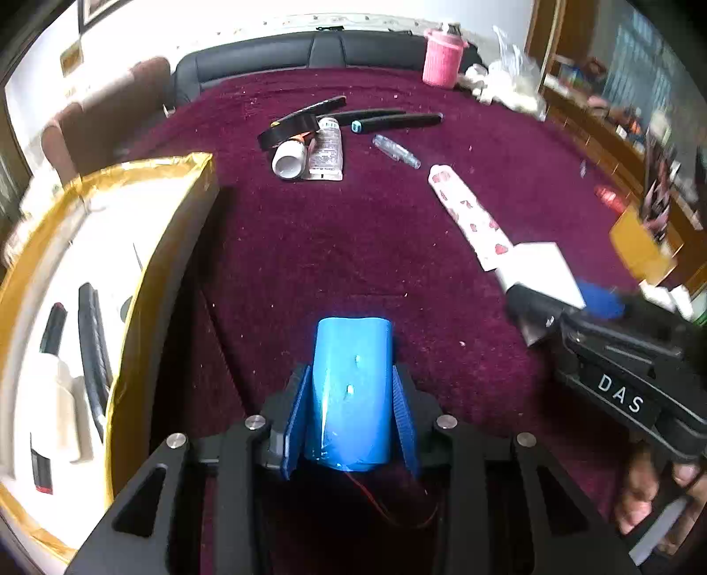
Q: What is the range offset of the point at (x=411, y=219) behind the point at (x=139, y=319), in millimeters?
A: ~95 mm
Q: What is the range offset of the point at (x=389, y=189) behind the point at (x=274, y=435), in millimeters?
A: ~136 mm
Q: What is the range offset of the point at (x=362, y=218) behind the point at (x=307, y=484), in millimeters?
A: ~88 mm
